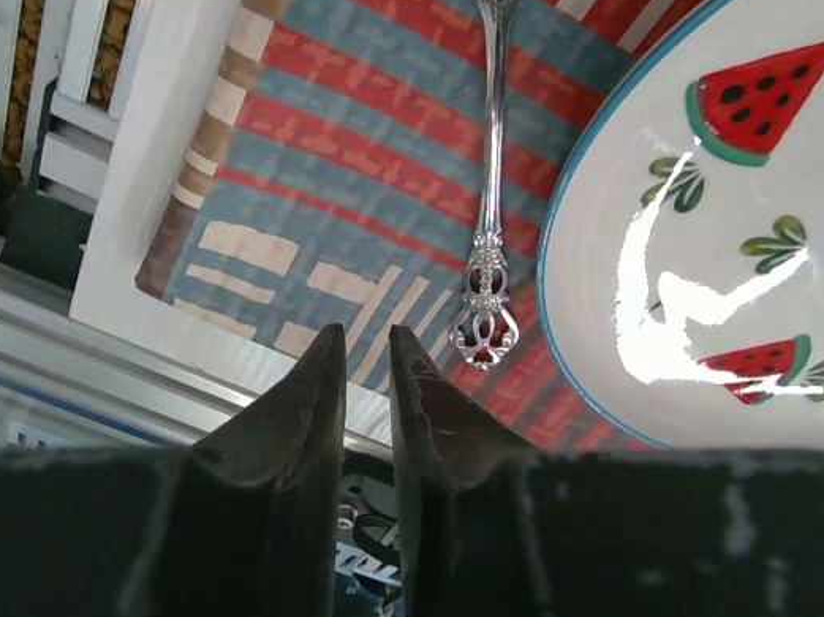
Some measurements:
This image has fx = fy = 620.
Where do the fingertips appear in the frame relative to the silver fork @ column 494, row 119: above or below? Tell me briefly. The fingertips appear below the silver fork @ column 494, row 119 in the frame.
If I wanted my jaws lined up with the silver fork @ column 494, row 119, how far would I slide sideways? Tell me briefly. Roughly 3.7 cm to the right for the silver fork @ column 494, row 119.
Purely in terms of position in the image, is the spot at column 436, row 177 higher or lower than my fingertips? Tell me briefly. The spot at column 436, row 177 is higher in the image.
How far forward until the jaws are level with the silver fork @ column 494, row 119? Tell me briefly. Roughly 6.4 cm.
